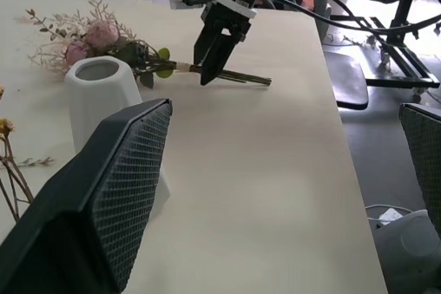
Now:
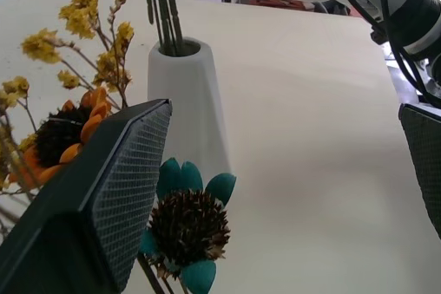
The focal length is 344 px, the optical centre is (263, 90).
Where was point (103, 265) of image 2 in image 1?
on the gripper
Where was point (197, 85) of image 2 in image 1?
[116, 105]
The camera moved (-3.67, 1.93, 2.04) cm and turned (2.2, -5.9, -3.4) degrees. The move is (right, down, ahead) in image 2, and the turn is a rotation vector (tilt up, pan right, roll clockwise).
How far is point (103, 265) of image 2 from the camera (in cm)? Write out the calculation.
In image 1: it moves with the camera, so can't triangulate
Depth ≈ 6.3 cm
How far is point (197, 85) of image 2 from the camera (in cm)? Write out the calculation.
In image 1: (116, 105)
Lens distortion: small
Corrected for the turn = (116, 105) rotated by (-2.2, 5.9, 3.4) degrees = (155, 110)
Disparity in x = 155 - 197 = -42 px
Pixels from centre = 155 - 263 = -108 px
Depth = (focal length * move right - pixels from centre * move ahead) / disparity = (344 * (-3.67) - (-108) * 2.04) / (-42) = (-1262.48 - (-220.32)) / (-42) = -1042.16 / (-42) = 24.8 cm
